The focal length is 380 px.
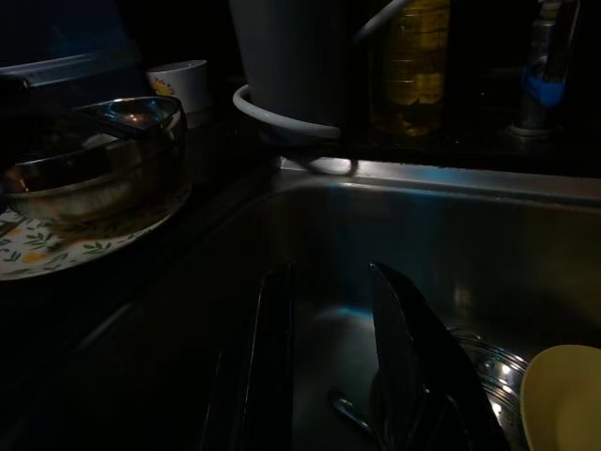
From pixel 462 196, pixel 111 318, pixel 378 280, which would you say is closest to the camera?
pixel 378 280

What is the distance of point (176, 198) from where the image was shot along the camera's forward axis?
32.5 centimetres

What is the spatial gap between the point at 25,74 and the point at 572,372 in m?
0.62

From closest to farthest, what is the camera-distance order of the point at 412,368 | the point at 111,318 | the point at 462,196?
the point at 412,368 < the point at 111,318 < the point at 462,196

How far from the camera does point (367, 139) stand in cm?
40.9

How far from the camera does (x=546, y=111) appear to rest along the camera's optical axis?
32.8 cm

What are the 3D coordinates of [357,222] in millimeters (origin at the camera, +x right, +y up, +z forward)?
(62, -4, 407)

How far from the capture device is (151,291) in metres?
0.30

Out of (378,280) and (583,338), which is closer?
(378,280)

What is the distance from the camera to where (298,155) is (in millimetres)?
433

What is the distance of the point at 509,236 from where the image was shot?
0.34 m

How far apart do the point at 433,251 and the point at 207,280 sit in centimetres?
22.6

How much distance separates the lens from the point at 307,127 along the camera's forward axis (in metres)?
0.37

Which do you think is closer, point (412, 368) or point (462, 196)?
point (412, 368)

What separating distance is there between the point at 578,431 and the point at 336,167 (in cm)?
30.9

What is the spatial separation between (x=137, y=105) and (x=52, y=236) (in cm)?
13.6

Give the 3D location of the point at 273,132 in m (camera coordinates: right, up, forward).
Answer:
(-0.028, 0.095, 0.416)

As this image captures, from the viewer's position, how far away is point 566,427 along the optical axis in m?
0.29

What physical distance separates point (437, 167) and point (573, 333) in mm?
208

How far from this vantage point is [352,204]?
400 mm

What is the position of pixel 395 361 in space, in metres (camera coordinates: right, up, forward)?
(0.021, -0.031, 0.083)

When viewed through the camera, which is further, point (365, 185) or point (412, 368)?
point (365, 185)

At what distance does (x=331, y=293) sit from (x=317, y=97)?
0.739ft
